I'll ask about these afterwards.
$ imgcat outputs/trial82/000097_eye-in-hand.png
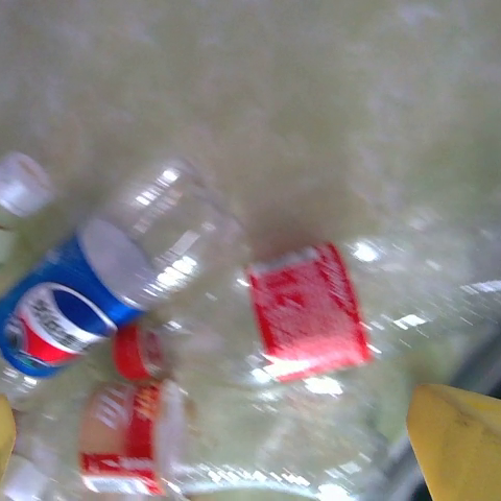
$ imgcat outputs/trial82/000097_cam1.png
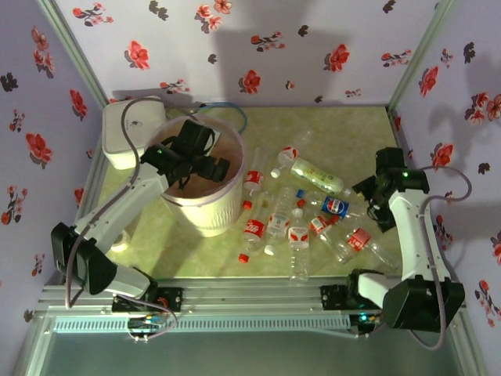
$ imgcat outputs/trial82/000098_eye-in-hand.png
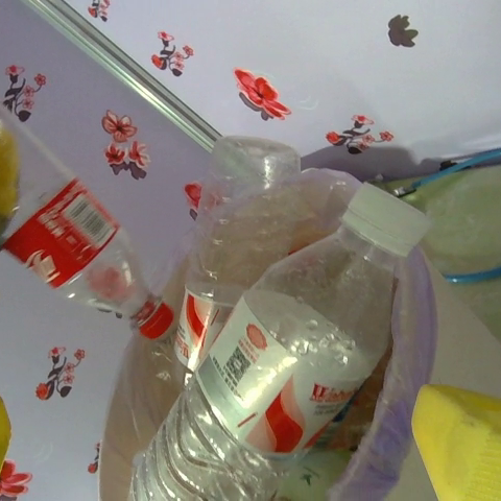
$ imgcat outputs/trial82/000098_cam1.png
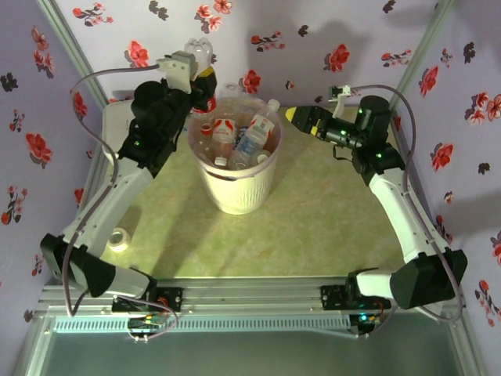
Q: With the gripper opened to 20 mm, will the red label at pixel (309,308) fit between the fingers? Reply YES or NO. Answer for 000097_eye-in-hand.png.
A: NO.
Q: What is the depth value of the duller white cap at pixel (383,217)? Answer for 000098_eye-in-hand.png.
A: 161 mm, roughly.
